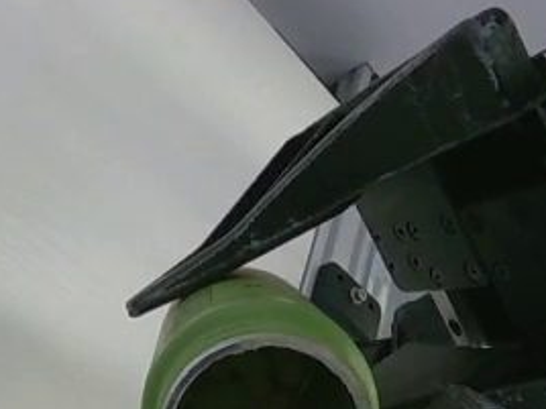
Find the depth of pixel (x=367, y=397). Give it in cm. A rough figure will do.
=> about 15 cm
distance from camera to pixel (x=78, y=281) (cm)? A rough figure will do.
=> about 44 cm
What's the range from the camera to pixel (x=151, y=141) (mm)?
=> about 515 mm
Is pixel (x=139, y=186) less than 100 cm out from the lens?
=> yes
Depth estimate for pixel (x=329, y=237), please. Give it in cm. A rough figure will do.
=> about 63 cm
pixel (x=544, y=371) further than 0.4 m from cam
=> no
